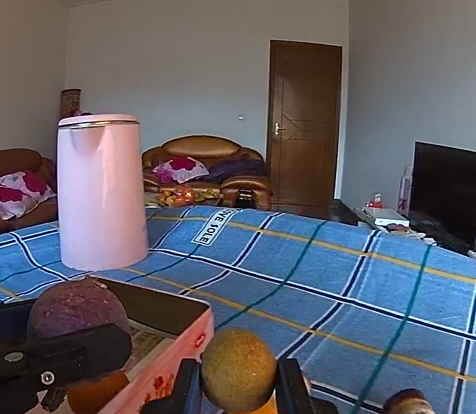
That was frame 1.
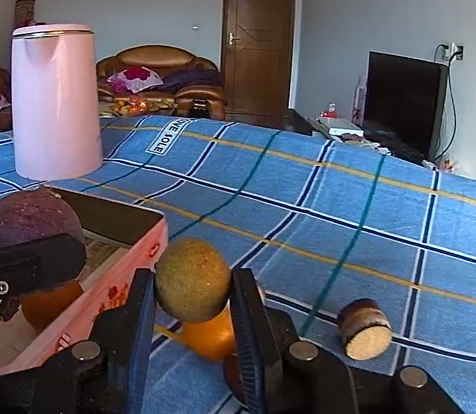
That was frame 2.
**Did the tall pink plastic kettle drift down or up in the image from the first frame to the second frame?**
Up

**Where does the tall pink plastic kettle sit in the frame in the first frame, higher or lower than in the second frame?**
Lower

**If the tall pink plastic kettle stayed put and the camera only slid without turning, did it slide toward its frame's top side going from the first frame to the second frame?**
No

